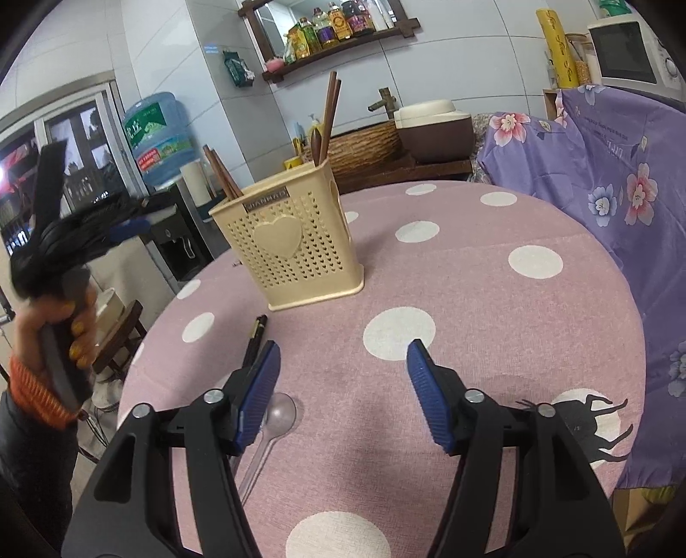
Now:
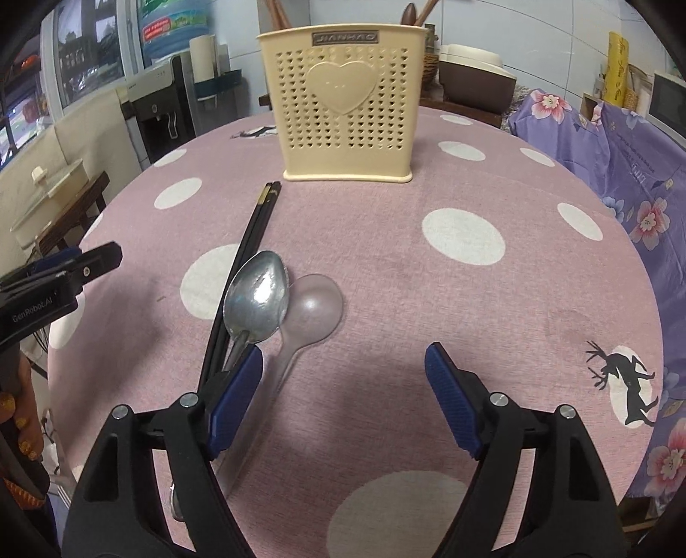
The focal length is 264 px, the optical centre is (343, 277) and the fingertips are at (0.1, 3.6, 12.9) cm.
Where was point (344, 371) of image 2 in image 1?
[299, 450]
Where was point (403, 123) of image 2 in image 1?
[336, 250]
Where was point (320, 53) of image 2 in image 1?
[255, 217]
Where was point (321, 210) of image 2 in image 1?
[292, 336]
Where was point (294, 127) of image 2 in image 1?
[261, 273]
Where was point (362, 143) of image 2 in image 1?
[313, 274]
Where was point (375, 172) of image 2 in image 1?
[332, 291]
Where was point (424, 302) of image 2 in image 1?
[354, 400]
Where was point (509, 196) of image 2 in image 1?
[454, 271]
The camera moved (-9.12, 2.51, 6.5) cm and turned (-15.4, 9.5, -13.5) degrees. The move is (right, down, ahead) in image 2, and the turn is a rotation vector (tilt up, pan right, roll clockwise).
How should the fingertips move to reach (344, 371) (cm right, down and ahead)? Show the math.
Match in image 1: (299, 450)
Lens distortion: too large to triangulate
Depth by eye ≈ 12.6 cm
Right of the camera ≈ 0.0 cm
Down from the camera ≈ 4.7 cm
Offset = (right, down, depth) - fingertips = (0.0, 4.7, 12.6) - (0.1, 3.6, 12.9) = (-0.1, 1.1, -0.3) cm
Would the fingertips close on that exact spot? yes
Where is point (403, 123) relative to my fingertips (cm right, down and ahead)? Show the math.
Match in image 1: (336, 250)
Lens distortion: too large to triangulate
Depth by eye ≈ 20.1 cm
Right of the camera ≈ 5.3 cm
Down from the camera ≈ -13.5 cm
Offset = (right, down, depth) - fingertips = (5.3, -13.5, 20.1) - (0.1, 3.6, 12.9) = (5.2, -17.1, 7.2) cm
Would the fingertips close on that exact spot? no
